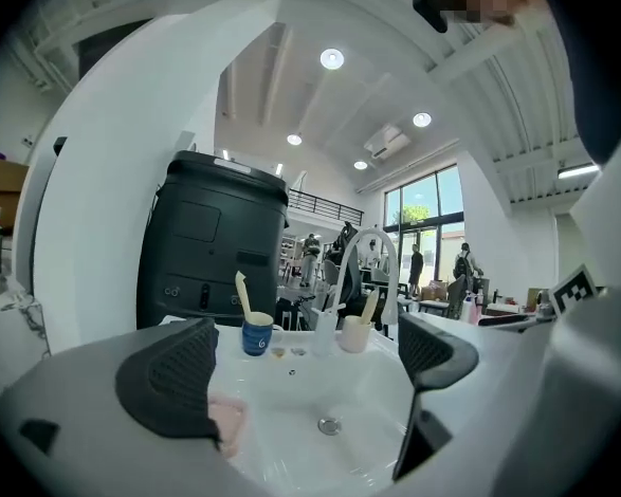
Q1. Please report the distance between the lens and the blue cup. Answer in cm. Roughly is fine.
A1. 33 cm

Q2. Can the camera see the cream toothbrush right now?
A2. yep

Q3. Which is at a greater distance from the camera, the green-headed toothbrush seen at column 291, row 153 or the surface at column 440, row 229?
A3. I don't see the green-headed toothbrush anywhere in the frame.

